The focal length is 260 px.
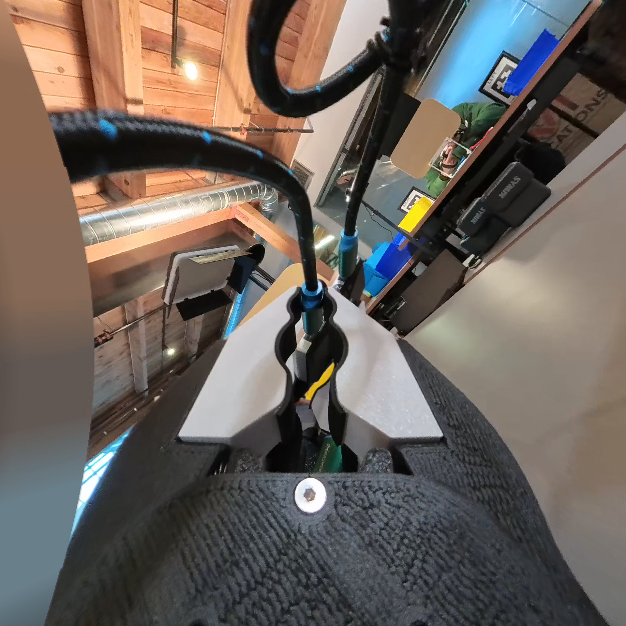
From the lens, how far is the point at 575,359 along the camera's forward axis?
0.611ft

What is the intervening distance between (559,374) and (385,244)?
240.8 cm

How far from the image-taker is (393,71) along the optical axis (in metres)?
0.090

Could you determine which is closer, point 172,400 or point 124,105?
point 172,400

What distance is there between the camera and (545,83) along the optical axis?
3.820 ft

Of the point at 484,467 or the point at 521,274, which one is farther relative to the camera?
the point at 521,274

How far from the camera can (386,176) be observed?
366.2 centimetres

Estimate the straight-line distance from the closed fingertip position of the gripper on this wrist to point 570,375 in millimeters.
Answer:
188

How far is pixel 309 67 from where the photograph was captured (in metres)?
3.363

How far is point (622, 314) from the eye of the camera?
0.585 feet

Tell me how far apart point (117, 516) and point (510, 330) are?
1.110 feet

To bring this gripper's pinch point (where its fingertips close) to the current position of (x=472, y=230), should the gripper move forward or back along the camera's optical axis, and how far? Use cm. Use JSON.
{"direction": "forward", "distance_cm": 37.8}

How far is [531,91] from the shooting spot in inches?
47.49

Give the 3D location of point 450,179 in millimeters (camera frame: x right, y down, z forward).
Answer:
(772, -750, 1472)

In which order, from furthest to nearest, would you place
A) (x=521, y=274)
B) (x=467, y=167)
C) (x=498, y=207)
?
(x=467, y=167)
(x=498, y=207)
(x=521, y=274)

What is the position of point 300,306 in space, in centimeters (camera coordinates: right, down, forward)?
(-0.6, -0.3, 13.1)

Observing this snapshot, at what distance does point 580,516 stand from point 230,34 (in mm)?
3734

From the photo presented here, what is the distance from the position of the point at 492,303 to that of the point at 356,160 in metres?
4.255

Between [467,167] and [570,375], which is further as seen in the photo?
[467,167]

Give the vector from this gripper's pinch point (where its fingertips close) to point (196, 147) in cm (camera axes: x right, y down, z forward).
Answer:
(-2.3, -1.9, -10.2)

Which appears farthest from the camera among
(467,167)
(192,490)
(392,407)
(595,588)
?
(467,167)

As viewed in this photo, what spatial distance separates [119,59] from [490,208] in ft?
8.431

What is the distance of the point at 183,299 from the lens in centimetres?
95.5

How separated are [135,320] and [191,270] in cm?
339.9

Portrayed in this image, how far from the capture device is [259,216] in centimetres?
345.1

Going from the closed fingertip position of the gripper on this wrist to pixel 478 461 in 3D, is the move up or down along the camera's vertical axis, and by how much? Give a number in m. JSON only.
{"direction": "down", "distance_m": 0.047}

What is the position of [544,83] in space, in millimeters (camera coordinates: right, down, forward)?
(1029, -1020, 1166)
